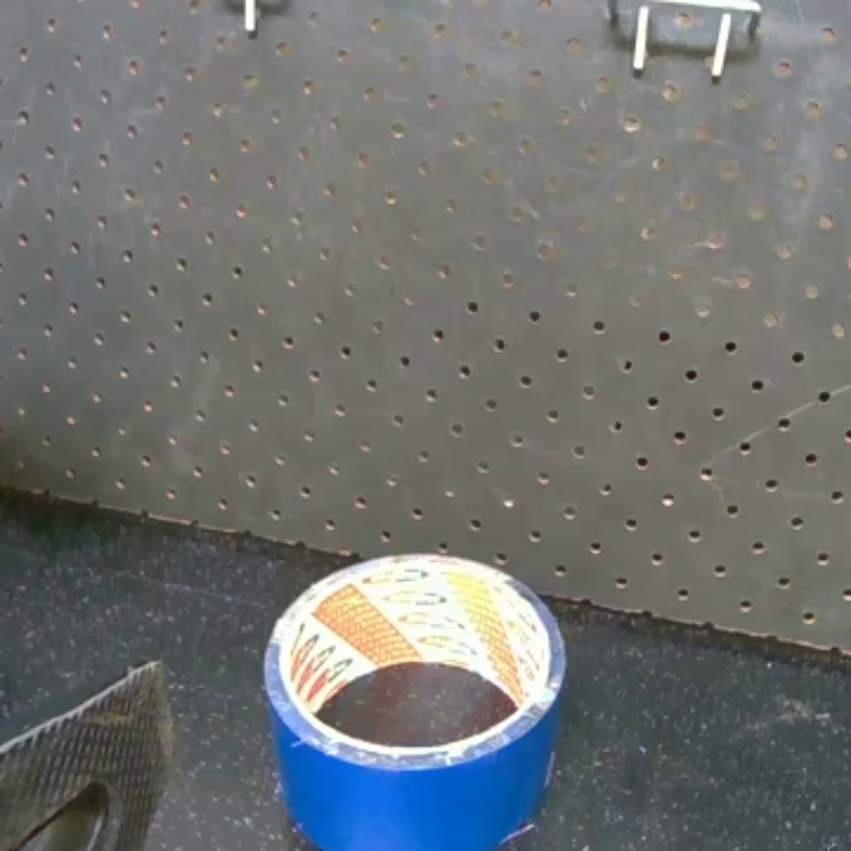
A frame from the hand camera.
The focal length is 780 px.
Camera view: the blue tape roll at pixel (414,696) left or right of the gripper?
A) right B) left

B

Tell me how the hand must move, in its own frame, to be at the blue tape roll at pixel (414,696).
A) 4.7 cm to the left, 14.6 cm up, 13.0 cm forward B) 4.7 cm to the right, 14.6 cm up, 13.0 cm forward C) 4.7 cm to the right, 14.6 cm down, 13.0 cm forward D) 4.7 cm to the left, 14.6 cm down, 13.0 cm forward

D

